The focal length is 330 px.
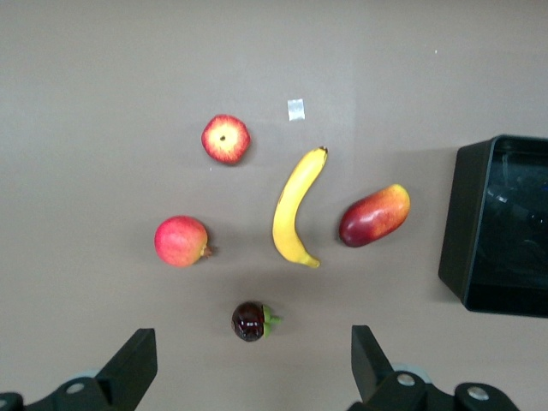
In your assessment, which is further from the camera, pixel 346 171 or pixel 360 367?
pixel 346 171

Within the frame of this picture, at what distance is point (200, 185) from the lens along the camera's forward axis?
1.746ft

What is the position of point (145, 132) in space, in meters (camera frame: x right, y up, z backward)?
(-0.207, 0.121, -0.521)

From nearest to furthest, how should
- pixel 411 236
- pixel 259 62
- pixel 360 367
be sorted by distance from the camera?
pixel 360 367, pixel 259 62, pixel 411 236

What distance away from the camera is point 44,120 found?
0.521 metres

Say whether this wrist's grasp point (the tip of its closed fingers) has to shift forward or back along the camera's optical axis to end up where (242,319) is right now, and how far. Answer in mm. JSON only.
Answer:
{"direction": "forward", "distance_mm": 347}

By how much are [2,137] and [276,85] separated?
1.458ft

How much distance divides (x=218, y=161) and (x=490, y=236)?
1.478 feet

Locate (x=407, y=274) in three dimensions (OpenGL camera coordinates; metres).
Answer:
(0.216, -0.108, -0.548)

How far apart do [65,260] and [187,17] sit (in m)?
0.440

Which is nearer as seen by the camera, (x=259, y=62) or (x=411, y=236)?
(x=259, y=62)

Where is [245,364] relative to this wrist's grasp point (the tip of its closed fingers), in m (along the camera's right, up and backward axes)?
(-0.044, -0.208, -0.412)

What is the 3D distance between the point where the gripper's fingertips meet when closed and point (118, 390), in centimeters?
6.7

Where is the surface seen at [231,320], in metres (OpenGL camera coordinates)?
(-0.077, -0.190, -0.564)

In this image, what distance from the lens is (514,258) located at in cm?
54.1

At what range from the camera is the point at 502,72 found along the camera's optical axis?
50.0cm

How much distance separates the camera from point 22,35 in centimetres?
50.3

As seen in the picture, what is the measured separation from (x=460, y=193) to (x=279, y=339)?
1.226ft

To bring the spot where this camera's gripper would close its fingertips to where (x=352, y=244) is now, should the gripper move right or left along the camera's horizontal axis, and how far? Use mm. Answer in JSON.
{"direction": "right", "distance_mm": 124}

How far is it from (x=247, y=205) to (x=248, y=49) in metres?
0.240

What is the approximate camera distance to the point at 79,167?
20.90 inches

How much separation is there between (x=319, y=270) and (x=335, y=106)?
262mm

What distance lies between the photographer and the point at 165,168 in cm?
52.9

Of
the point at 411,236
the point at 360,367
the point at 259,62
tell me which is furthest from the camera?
the point at 411,236

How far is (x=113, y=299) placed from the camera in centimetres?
56.3

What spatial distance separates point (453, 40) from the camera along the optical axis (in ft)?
1.623

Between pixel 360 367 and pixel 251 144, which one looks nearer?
pixel 360 367
